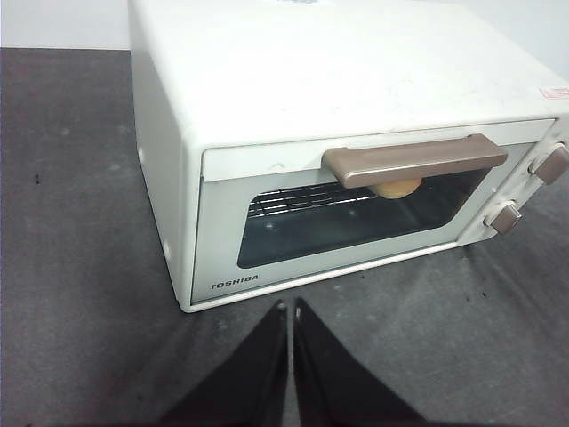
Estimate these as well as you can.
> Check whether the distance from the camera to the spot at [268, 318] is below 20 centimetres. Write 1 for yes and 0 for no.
1
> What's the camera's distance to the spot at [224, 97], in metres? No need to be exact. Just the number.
0.23
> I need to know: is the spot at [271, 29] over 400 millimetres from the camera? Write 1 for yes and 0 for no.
0
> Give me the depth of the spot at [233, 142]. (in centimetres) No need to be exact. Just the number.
22
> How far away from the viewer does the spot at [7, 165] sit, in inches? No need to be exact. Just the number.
17
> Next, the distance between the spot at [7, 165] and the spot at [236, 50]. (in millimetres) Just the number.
314
